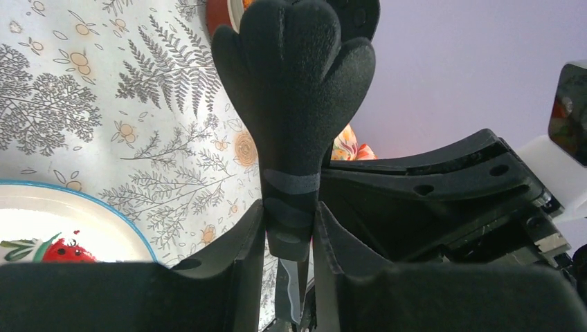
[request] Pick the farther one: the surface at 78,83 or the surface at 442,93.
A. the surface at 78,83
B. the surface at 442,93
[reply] B
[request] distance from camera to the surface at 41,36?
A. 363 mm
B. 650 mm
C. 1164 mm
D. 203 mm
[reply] D
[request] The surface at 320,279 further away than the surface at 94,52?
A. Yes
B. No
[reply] B
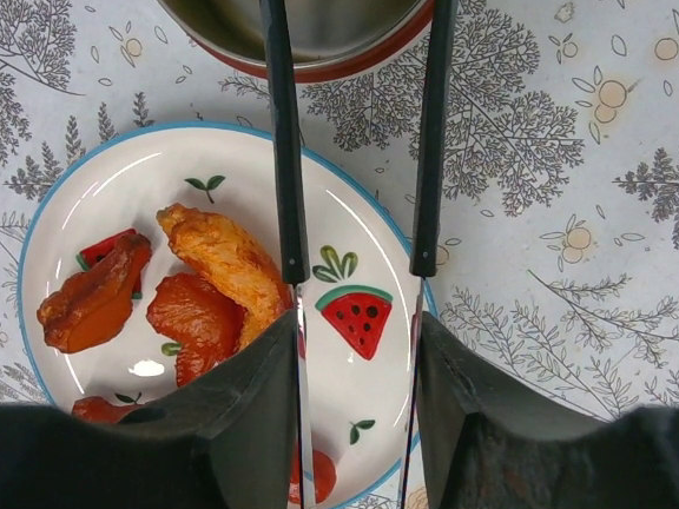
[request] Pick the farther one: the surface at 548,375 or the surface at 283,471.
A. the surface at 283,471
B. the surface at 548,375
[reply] B
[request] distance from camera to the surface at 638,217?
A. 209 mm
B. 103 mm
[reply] A
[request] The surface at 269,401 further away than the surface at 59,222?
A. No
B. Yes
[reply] A
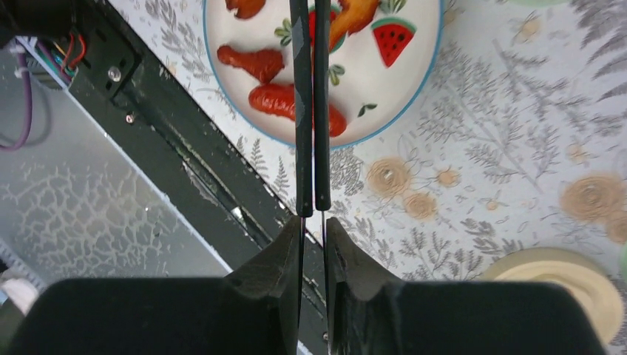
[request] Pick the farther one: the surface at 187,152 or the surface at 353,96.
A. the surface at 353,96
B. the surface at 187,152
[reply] B
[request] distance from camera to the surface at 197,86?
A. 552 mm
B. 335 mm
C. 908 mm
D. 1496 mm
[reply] B
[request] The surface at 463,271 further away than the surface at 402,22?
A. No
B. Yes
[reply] B
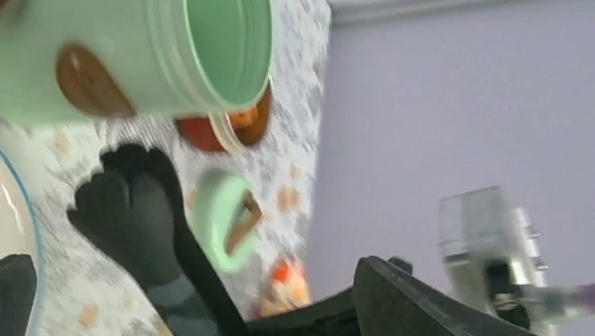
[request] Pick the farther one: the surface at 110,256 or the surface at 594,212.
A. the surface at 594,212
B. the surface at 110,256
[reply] A
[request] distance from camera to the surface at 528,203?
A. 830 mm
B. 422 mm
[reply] A
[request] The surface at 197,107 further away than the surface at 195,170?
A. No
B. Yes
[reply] A
